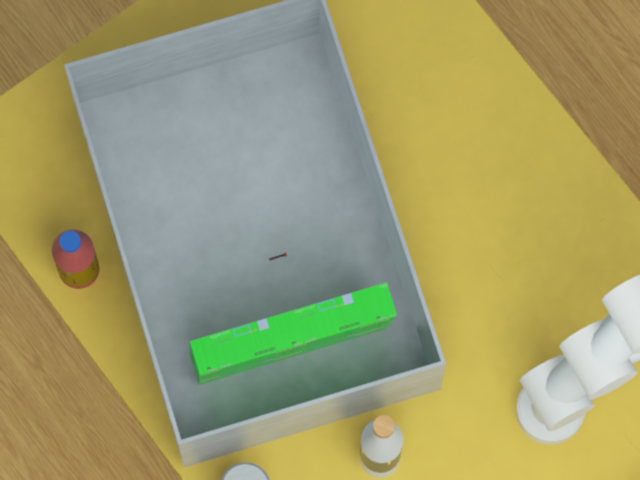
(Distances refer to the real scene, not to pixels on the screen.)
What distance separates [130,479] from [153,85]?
986mm

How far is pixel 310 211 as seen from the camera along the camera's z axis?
4.050 m

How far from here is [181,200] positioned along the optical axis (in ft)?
13.302

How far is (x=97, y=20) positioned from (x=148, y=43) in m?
1.137

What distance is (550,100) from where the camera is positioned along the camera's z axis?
410.4 cm

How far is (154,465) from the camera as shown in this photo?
4828 millimetres

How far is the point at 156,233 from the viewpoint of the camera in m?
4.040

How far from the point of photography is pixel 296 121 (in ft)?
13.419

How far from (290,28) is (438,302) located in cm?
47.8

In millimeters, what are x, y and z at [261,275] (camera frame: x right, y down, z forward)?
(-89, 54, 4022)

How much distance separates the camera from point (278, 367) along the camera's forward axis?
156.82 inches

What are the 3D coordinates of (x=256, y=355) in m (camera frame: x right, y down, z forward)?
(-0.090, 0.164, 3.780)

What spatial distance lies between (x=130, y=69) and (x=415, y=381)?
0.650 m

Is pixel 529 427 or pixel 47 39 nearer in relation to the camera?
pixel 529 427

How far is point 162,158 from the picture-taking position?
407.3cm

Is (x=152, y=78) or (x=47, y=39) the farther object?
(x=47, y=39)

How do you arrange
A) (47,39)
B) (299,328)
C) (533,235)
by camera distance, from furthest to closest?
(47,39) → (533,235) → (299,328)
